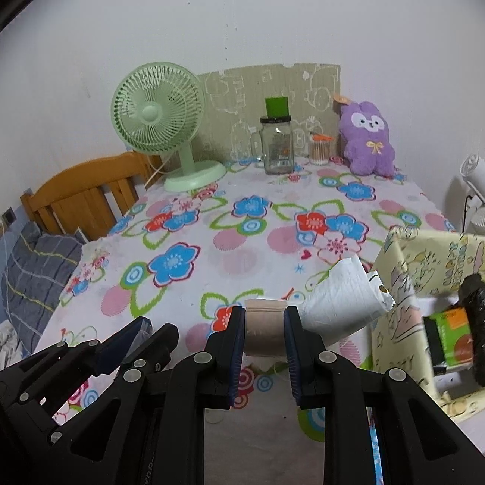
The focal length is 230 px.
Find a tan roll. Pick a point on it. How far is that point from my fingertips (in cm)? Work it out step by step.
Where the fingertips would meet: pixel (265, 319), depth ≈ 12.9 cm
Tan roll: pixel (264, 317), depth ≈ 11.8 cm
Forward = object depth - fingertip depth = 11.8 - 12.9 = -1.1 cm
Right of the fingertips ≈ -0.1 cm
Down from the fingertips ≈ -0.4 cm
Total distance = sqrt(forward^2 + right^2 + down^2) = sqrt((-1.1)^2 + (-0.1)^2 + (-0.4)^2) = 1.2 cm
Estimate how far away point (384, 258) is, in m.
0.18
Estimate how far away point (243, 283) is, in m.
0.28
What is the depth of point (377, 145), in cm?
45.9
